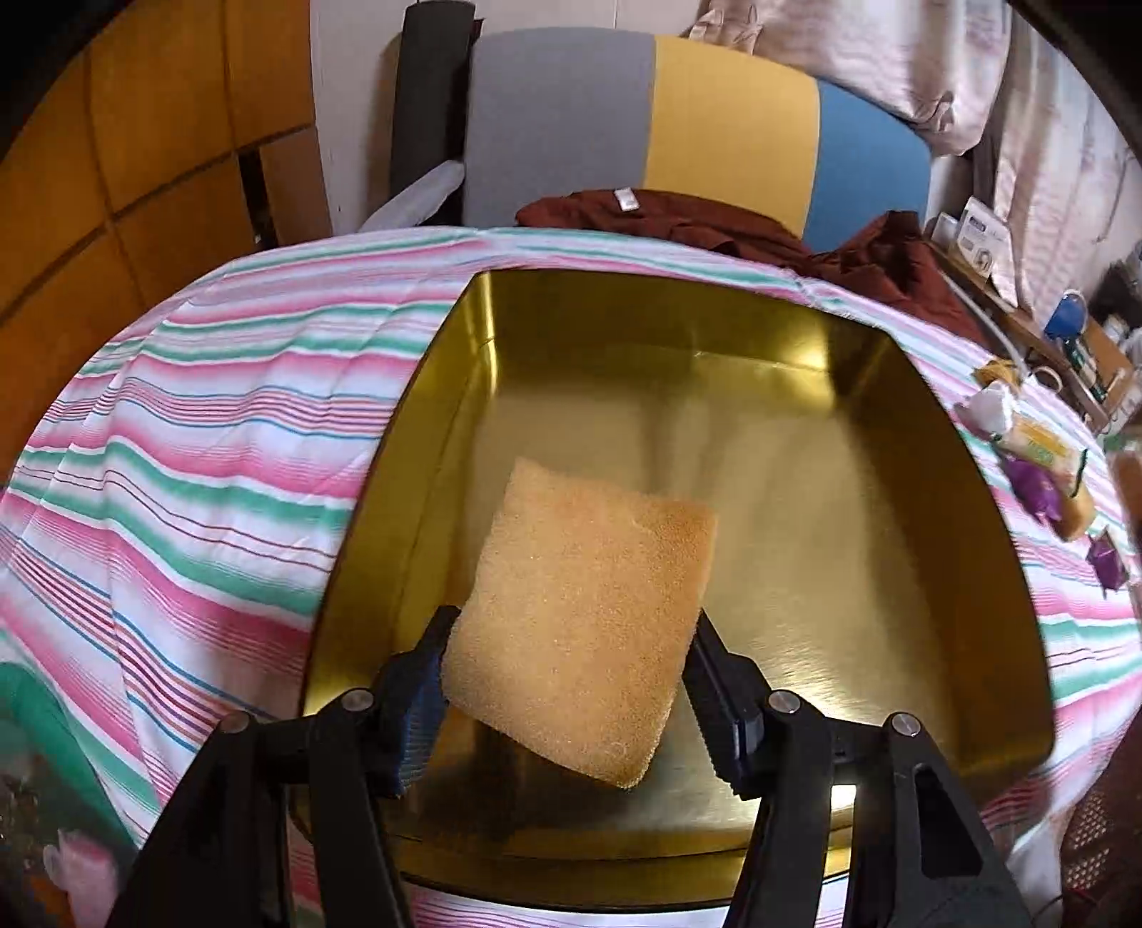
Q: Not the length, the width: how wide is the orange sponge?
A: 5 cm
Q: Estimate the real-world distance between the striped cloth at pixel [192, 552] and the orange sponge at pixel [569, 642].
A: 21 cm
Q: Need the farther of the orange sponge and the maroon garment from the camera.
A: The maroon garment
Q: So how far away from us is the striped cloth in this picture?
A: 16 cm
